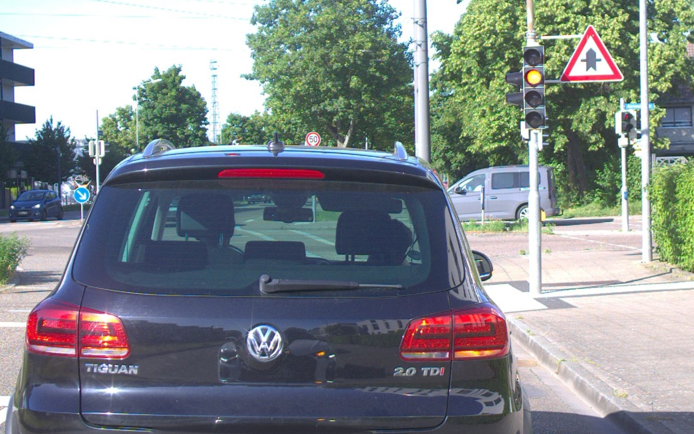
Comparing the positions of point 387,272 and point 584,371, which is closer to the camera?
point 387,272

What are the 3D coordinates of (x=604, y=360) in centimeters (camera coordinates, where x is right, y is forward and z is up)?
(210, 1208, -116)

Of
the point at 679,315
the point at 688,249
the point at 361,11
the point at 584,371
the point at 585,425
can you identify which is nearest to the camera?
the point at 585,425

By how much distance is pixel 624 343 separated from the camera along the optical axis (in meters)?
13.3

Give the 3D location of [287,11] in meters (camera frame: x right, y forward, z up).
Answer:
(-2.75, 68.33, 9.43)

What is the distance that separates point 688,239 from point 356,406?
17865 mm

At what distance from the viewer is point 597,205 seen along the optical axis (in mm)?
50964

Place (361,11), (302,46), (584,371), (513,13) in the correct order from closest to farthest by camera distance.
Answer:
(584,371) → (513,13) → (361,11) → (302,46)

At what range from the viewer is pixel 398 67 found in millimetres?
68481

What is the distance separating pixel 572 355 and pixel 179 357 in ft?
27.0

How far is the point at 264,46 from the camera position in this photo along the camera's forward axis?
70.1 m

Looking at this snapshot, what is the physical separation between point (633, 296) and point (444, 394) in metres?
14.5

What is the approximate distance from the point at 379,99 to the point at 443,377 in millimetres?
63425

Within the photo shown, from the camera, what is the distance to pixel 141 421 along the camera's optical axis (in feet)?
15.2

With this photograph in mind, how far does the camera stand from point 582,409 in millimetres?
10423

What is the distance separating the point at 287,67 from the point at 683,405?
191 ft

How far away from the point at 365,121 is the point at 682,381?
58.5 m

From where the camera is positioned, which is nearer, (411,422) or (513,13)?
(411,422)

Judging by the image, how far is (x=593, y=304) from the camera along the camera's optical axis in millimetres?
17850

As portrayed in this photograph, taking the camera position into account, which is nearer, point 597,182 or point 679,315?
point 679,315

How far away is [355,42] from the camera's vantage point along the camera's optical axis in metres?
66.2

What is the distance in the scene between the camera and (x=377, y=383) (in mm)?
4710

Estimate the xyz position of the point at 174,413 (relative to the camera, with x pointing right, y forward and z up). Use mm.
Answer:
(-554, 4767, -627)
